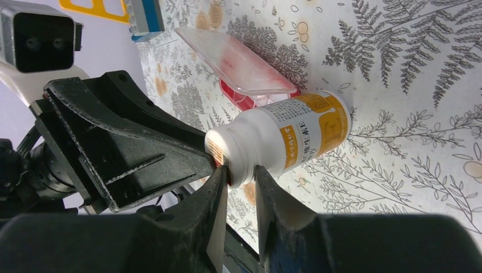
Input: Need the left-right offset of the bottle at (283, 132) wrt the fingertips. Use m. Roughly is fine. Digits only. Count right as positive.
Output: 0.03
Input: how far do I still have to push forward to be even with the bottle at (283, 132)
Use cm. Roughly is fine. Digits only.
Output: 2
